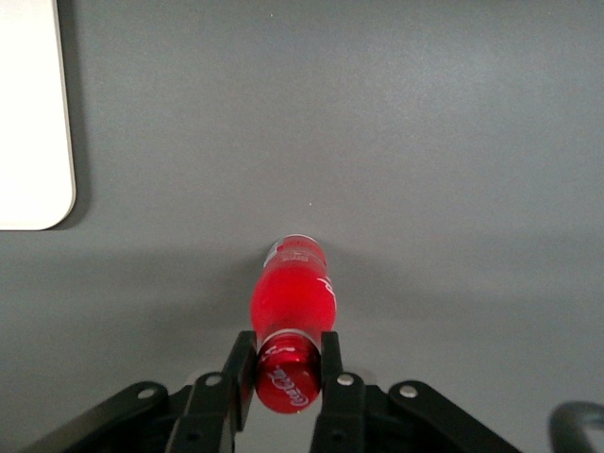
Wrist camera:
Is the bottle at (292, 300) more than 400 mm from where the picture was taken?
no
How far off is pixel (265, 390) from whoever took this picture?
139 mm
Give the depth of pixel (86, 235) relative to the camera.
306 mm
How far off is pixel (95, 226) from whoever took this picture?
305 mm
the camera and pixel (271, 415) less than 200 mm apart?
no
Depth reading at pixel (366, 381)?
336 mm
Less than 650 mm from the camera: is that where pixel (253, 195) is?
yes
